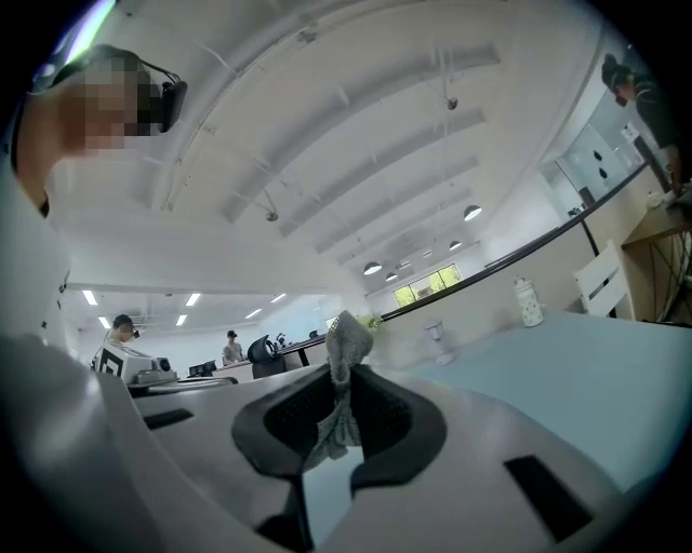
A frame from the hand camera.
How far is the surface at 423,288 from where the picture was taken, in cm? approximately 566 centimeters
How far back from the lens is the surface at 210,232, in cm? approximately 234 centimeters
Has the surface at 281,282 got more than 100 centimeters of space between it and the camera? yes
So which is further, the surface at 415,279 or the surface at 410,149? the surface at 415,279
What depth does the camera see the surface at 208,200 at, in cm? approximately 204 centimeters
Can you estimate how far the surface at 423,288 is from the surface at 415,279, in cm? approximately 46 centimeters
Give me the range from the camera to the surface at 337,204. I need it in cm. approximately 369 centimeters
Estimate how far the surface at 208,200 lies from the surface at 410,149 in the physical scene. I need it in cm. approximately 385 centimeters
